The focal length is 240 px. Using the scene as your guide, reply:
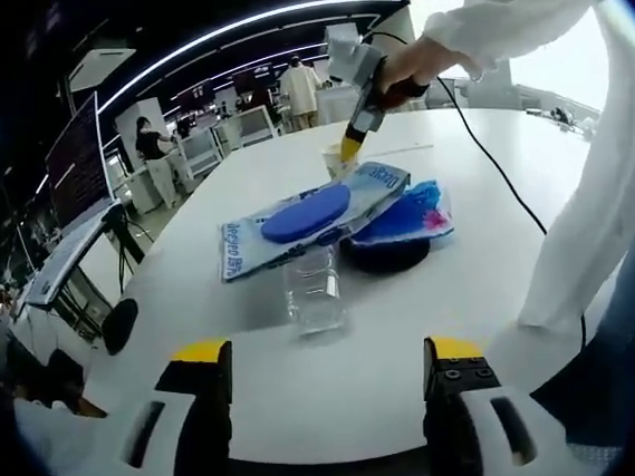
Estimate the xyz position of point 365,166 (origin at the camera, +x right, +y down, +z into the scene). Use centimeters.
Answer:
(5.9, -8.9, 28.0)

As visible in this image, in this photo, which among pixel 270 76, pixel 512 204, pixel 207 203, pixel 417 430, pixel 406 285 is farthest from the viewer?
pixel 270 76

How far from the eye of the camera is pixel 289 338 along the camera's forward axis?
0.21 metres

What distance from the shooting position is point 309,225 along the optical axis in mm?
227

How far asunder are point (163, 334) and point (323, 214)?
0.26 metres

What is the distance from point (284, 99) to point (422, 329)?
2.90 m

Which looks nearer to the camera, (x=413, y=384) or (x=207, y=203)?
(x=413, y=384)

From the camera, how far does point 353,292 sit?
242mm

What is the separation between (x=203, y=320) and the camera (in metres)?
0.26

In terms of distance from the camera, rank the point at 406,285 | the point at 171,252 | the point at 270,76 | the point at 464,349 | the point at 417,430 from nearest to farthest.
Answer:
the point at 464,349
the point at 417,430
the point at 406,285
the point at 171,252
the point at 270,76

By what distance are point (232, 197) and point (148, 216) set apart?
380.0cm

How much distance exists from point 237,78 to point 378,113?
3.43 meters

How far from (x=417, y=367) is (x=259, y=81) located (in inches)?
144.15

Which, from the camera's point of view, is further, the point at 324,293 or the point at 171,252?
the point at 171,252

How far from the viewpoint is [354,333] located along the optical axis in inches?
8.00

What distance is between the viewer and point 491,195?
1.023ft

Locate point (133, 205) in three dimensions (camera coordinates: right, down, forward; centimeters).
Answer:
(-349.5, -60.9, 342.9)

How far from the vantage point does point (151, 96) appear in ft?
12.61

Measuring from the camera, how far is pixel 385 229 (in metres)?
0.28

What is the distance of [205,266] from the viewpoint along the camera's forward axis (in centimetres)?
34.6

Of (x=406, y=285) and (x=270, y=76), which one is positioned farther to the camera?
(x=270, y=76)

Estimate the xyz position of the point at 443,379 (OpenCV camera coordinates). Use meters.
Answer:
(0.047, 0.054, 0.068)

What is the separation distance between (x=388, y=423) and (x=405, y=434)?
17mm
